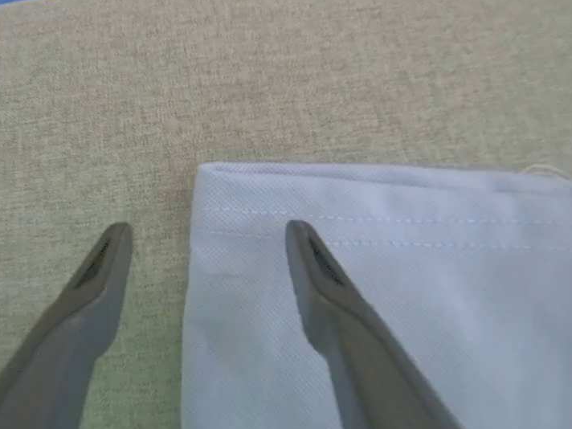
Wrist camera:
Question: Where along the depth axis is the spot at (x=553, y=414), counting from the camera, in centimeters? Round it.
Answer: 12 centimeters, roughly.

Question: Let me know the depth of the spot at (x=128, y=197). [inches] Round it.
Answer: I'd say 4 inches.

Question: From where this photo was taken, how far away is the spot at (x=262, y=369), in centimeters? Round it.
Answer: The spot at (x=262, y=369) sits about 11 centimeters away.

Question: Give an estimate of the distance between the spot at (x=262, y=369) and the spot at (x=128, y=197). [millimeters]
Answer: That's roughly 61 millimeters.

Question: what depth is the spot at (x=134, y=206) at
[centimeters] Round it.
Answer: I'd say 11 centimeters.

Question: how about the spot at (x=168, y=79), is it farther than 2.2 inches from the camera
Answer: yes

